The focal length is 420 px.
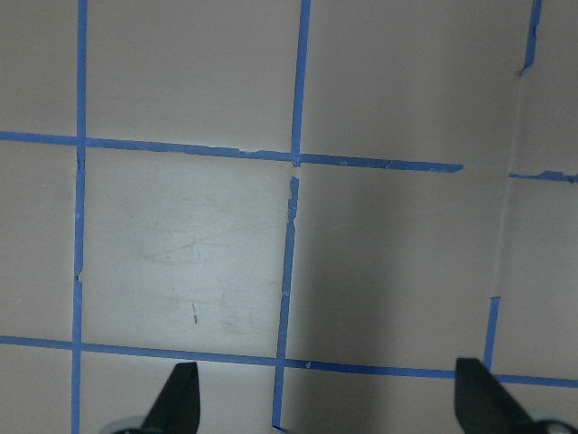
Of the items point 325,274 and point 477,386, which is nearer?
point 477,386

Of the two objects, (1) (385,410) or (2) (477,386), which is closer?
(2) (477,386)

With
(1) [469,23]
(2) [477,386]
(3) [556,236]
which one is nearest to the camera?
(2) [477,386]

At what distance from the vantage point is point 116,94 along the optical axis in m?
0.455

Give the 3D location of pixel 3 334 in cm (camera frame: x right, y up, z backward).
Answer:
(-34.1, -13.8, -48.9)

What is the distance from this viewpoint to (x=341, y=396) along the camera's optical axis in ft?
1.631

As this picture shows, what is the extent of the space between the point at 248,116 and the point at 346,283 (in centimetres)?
21.5

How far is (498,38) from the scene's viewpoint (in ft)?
1.458

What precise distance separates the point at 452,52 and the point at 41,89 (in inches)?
17.43

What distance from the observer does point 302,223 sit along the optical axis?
0.472m

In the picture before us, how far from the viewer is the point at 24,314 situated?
1.595 ft

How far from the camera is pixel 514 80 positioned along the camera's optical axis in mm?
450

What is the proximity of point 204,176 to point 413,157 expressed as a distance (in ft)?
0.754

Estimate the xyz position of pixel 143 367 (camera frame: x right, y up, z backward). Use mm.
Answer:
(-179, -176, -493)

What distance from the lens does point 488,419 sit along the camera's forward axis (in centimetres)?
11.2

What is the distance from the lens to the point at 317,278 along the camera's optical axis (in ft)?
1.574

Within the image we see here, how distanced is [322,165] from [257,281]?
150 mm

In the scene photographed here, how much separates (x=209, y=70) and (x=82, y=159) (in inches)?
6.71

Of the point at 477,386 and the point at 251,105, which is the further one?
the point at 251,105

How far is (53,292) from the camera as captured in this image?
0.483 metres

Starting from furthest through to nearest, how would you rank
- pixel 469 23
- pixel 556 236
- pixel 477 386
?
pixel 556 236 → pixel 469 23 → pixel 477 386

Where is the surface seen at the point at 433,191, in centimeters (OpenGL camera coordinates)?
(15.2, 2.8, -46.7)

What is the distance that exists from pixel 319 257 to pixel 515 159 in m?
0.240
